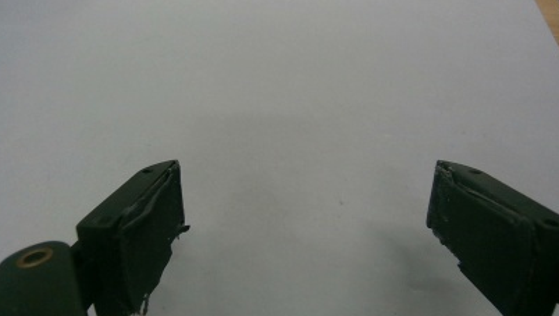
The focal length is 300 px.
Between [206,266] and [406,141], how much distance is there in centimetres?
11.3

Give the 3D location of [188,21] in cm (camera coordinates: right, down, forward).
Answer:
(-6.4, -9.6, 21.2)

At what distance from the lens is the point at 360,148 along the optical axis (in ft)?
0.498

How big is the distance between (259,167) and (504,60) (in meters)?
0.172

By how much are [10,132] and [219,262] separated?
132 mm

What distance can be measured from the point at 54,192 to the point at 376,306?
14.5cm

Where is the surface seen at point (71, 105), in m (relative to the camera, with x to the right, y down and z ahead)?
(-0.115, -0.029, 0.166)

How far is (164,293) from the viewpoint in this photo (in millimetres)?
113

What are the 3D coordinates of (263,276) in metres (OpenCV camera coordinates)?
(-0.006, 0.046, 0.117)

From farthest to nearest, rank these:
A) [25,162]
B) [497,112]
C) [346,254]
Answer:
[497,112]
[25,162]
[346,254]

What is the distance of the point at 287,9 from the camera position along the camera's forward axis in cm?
22.1

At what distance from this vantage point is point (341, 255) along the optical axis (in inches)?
4.81

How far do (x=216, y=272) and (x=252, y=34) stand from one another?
15.5 centimetres

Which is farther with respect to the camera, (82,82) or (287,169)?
(82,82)

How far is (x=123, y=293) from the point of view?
0.215 feet

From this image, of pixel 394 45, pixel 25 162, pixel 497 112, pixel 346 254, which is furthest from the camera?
pixel 394 45

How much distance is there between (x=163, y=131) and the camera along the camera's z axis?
0.156 m

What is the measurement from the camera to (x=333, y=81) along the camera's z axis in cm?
17.9

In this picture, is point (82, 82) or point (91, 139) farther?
point (82, 82)

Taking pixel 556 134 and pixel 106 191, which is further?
pixel 556 134

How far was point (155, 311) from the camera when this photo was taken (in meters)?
0.109

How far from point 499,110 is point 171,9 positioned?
225mm

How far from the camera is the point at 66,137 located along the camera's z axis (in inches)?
6.03
